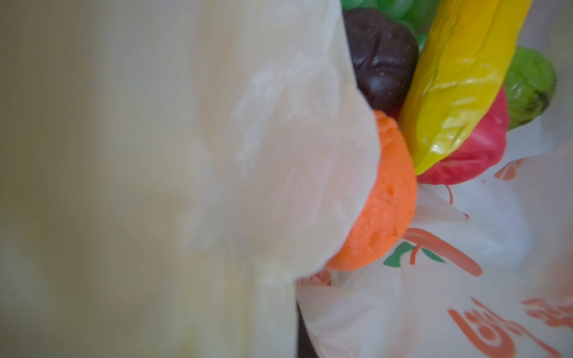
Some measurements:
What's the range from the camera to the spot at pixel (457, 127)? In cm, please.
around 9.2 cm

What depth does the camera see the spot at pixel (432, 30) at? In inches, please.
around 3.7 in

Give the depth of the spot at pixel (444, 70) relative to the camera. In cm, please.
around 9.0 cm

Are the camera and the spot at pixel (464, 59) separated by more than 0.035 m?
yes

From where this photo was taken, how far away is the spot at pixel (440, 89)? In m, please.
around 0.091 m

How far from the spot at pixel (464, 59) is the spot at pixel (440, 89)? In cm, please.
around 1.3 cm

